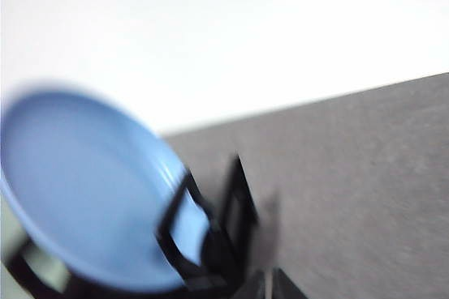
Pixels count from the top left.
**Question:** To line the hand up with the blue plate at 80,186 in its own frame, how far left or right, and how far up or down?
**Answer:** The gripper should go 0.154 m left and 0.033 m down.

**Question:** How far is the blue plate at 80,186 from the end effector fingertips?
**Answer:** 0.242 m, roughly.

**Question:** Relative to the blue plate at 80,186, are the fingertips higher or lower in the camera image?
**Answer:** The fingertips are lower in the camera image.

